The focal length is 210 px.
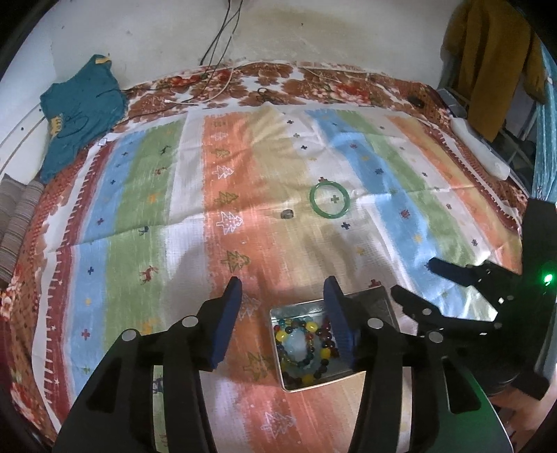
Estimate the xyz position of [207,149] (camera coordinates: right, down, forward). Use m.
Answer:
(-0.169, -0.181, 0.441)

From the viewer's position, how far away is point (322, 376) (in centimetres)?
21.7

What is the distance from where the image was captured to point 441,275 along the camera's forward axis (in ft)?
0.57

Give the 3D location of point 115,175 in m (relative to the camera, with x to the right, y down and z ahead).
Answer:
(-0.397, -0.129, 0.385)

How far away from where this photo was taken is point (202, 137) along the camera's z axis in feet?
1.54

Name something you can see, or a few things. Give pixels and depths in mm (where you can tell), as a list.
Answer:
- open tin (383, 300): 227 mm
- small dark ring (286, 214)
- striped cloth (244, 174): 409 mm
- green bangle (330, 201)

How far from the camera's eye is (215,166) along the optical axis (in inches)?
16.29

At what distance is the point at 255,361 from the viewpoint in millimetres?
224

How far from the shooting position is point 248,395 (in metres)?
0.19

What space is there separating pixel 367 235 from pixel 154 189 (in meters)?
0.41

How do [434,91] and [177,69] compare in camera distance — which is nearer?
[177,69]

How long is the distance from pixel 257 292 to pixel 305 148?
0.34 meters

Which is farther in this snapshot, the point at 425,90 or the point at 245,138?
the point at 425,90

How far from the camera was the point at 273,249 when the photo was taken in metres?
0.32

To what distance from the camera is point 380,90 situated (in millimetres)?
747

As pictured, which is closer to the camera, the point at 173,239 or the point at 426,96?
the point at 173,239

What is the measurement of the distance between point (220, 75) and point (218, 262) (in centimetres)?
79.9

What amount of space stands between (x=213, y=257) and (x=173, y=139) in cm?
36.3
